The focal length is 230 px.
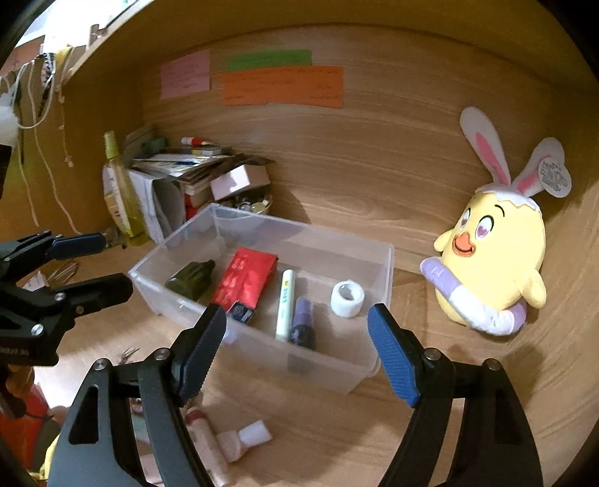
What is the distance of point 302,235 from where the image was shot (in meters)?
0.285

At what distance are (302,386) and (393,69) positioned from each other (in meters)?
0.385

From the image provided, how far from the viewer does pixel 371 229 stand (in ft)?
1.191

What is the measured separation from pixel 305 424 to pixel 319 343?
9.1cm

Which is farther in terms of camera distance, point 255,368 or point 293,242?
point 293,242

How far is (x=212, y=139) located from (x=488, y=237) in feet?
1.483

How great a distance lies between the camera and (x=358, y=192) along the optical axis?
33.9cm

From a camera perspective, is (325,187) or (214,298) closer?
(214,298)

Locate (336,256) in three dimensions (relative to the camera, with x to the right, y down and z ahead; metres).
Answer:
(0.051, 0.010, 0.285)

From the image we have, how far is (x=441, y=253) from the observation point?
324 millimetres

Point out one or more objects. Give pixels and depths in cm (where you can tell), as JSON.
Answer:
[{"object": "bin", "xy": [337, 371], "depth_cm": 14.9}, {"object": "yellow plush chick", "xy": [494, 262]}]

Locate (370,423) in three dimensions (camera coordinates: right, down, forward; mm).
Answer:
(68, 161, 159)

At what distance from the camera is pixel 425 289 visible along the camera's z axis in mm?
290

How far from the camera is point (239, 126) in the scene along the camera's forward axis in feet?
1.135

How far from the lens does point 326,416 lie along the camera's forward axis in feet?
0.553

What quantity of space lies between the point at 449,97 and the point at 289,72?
226mm

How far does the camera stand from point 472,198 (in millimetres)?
224

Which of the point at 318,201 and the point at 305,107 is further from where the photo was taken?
the point at 318,201
